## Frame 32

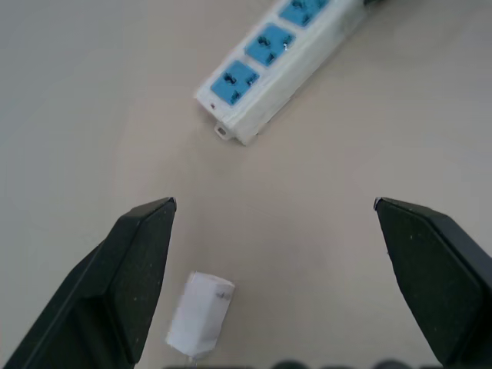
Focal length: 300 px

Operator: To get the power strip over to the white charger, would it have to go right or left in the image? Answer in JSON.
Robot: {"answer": "left"}
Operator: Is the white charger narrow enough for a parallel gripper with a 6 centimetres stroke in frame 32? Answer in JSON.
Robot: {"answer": true}
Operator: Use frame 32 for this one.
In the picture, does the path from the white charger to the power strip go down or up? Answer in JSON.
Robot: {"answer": "up"}
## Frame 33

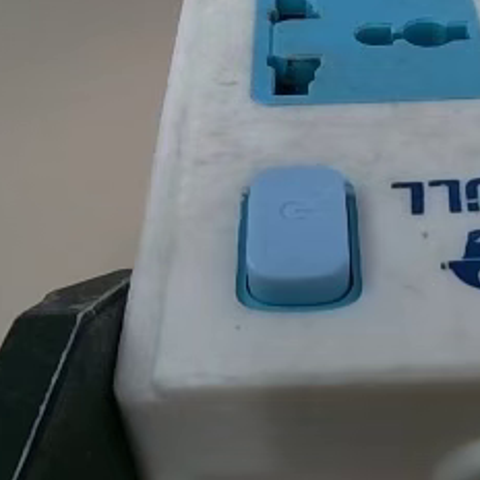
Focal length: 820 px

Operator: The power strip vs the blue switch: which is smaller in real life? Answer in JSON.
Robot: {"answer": "blue switch"}
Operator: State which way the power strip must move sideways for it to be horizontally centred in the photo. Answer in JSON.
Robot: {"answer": "left"}
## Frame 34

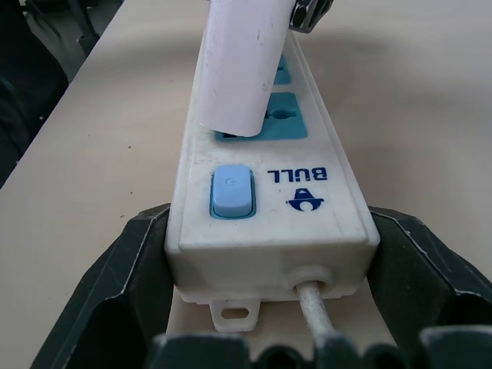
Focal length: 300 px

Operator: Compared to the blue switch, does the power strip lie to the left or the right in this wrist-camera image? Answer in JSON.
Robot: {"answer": "right"}
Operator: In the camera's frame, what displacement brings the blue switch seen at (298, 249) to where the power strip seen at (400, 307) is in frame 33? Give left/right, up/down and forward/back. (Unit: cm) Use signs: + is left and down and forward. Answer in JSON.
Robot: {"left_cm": -1.0, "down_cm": 0.6, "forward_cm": -0.2}
